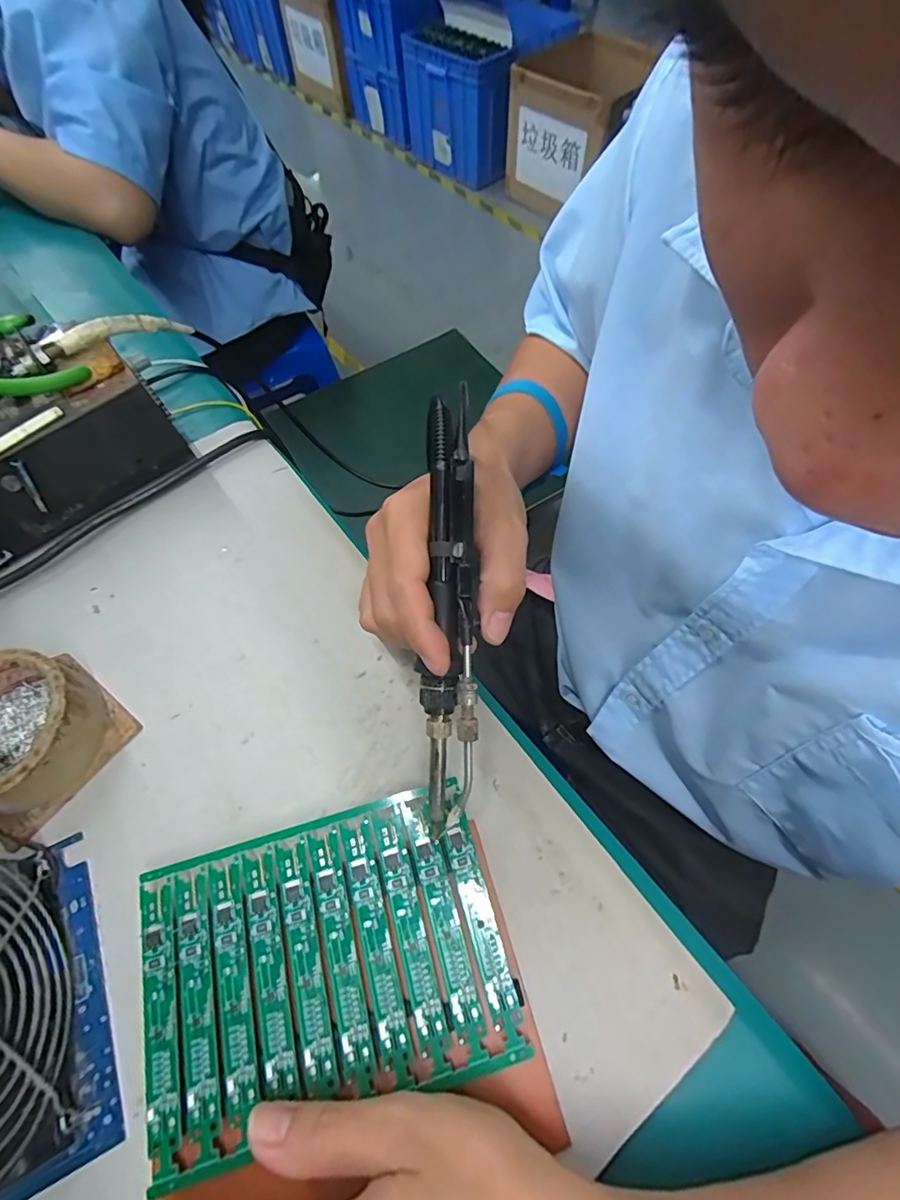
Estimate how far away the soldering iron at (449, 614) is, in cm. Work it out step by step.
Edge pixels: (461, 389), (452, 827)
Real size across the view ≈ 21.4 cm
Size in pixels = √((461 - 452)² + (827 - 389)²) = 438 px
Focal length ≈ 510 px
Distance = focal length · real size / size in pixels = 510 · 21.4 / 438 = 24.9 cm
